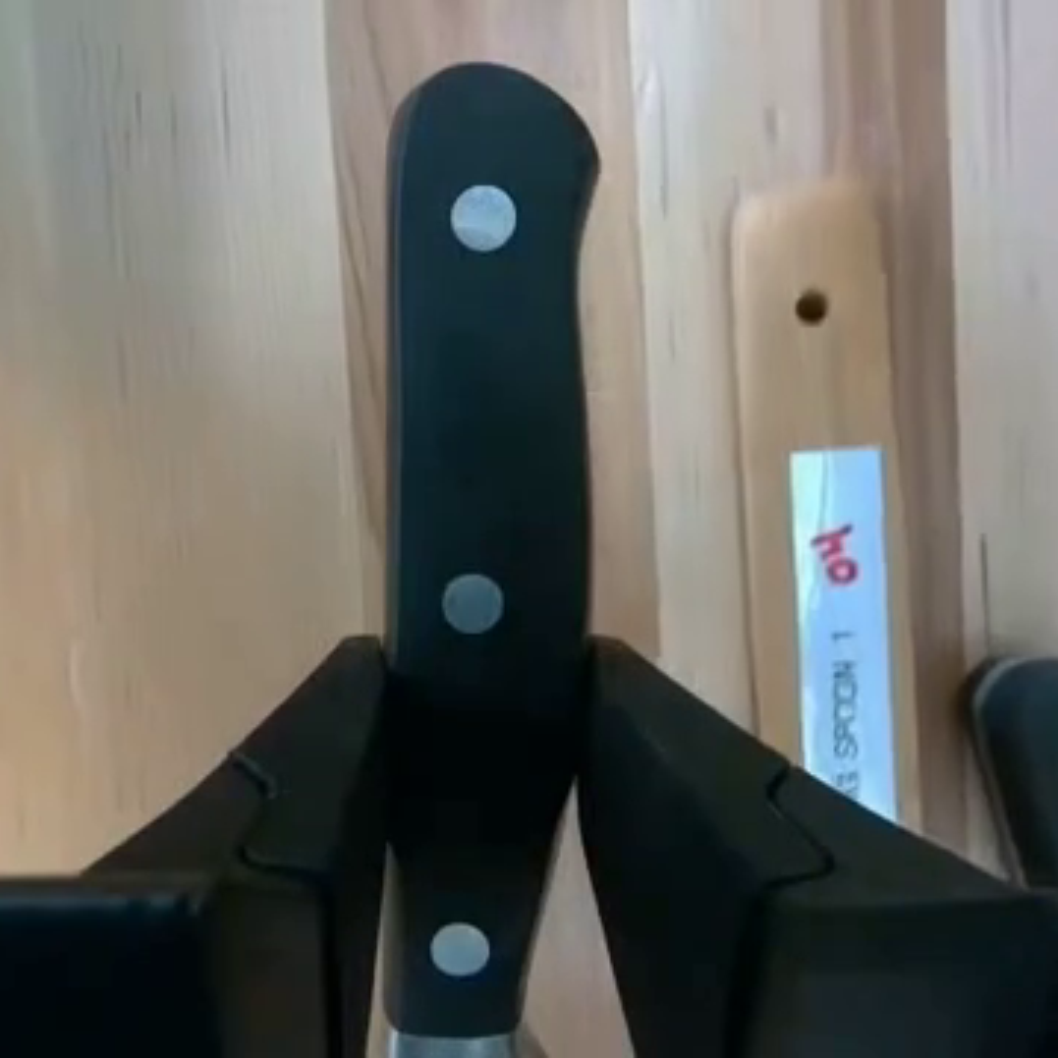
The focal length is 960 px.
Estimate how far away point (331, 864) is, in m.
0.065
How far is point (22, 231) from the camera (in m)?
0.148
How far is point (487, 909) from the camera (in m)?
0.099
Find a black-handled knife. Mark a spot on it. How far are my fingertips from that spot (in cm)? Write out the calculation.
Where the fingertips would meet: pixel (481, 705), depth ≈ 11.0 cm
Black-handled knife: pixel (493, 148), depth ≈ 9.0 cm
Forward = object depth - fingertip depth = 9.0 - 11.0 = -2.0 cm
Right of the fingertips ≈ -0.1 cm
Down from the fingertips ≈ -5.6 cm
Total distance = √(forward² + right² + down²) = √((-2.0)² + (-0.1)² + (-5.6)²) = 5.9 cm
